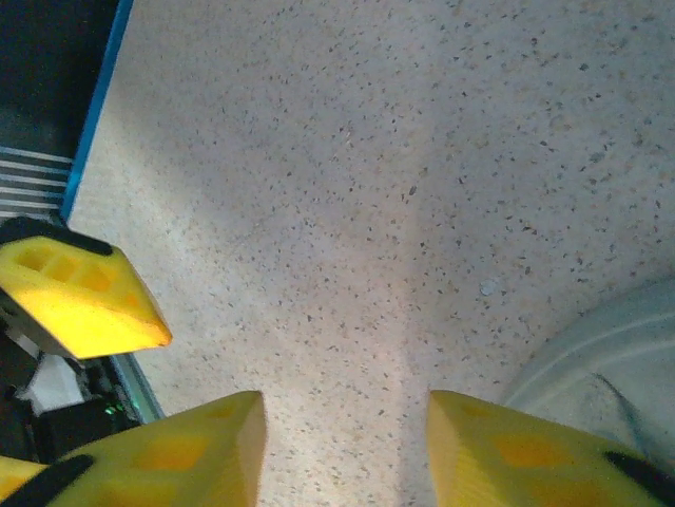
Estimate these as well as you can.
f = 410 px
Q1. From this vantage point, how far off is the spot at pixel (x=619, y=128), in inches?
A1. about 6.5 inches

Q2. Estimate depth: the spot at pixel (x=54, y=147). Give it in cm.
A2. about 52.8 centimetres

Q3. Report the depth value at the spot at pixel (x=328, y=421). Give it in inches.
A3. about 10.1 inches

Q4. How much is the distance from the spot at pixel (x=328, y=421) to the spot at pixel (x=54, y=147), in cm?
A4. about 51.3 centimetres

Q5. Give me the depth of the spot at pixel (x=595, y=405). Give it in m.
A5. about 0.131 metres

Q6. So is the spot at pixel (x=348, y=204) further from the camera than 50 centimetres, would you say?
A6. no

